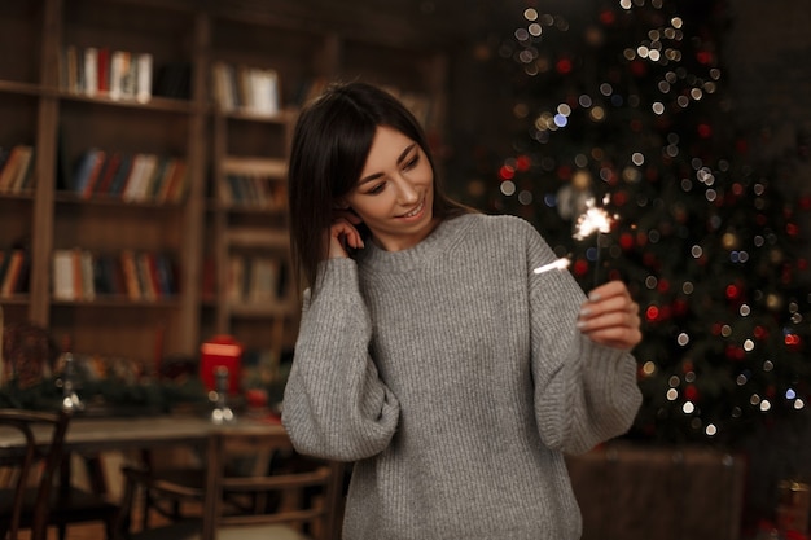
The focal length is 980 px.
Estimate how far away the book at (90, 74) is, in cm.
492.2
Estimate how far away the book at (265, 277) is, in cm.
551.6
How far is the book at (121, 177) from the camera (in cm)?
505.5
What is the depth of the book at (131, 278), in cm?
515.2
